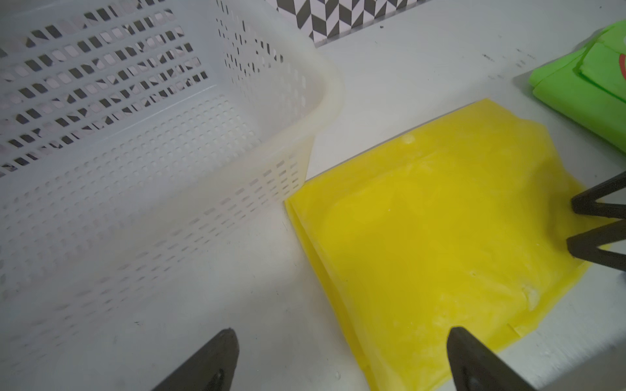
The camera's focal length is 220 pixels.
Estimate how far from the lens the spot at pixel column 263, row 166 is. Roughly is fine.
approx. 5 inches
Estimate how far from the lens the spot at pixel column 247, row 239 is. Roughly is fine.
approx. 8 inches
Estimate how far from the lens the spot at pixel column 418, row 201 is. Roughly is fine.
approx. 8 inches
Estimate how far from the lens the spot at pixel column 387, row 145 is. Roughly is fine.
approx. 10 inches
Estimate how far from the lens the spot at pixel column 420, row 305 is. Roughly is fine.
approx. 7 inches
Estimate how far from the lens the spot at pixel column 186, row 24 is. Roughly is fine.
approx. 10 inches
